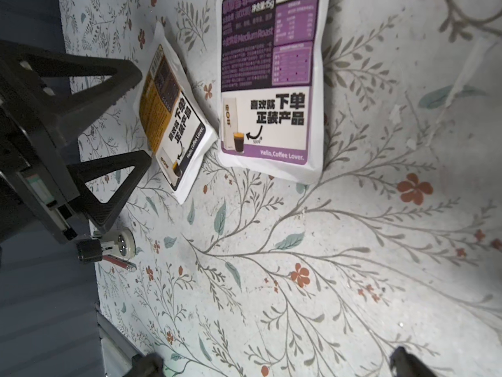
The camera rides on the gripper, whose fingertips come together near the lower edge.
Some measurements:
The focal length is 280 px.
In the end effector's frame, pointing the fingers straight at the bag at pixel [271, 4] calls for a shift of 1cm left and 12cm up.
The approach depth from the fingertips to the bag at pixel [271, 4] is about 13cm.
